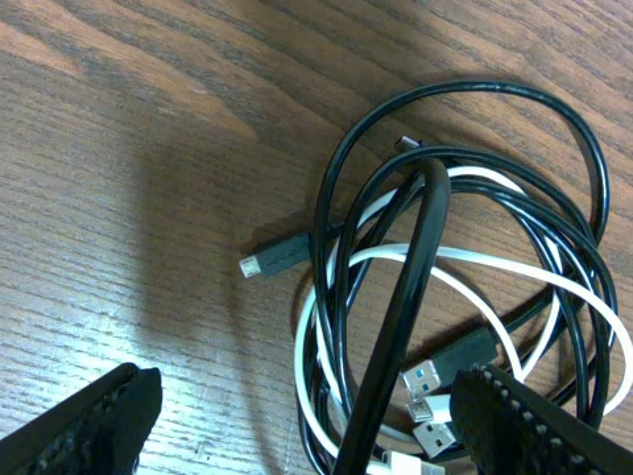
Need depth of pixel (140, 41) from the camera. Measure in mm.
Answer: 141mm
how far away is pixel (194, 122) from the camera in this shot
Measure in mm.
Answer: 146mm
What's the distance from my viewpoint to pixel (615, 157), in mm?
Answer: 187mm
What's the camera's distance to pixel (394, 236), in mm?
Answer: 165mm
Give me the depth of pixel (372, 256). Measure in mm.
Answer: 157mm
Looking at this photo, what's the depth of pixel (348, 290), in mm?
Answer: 158mm
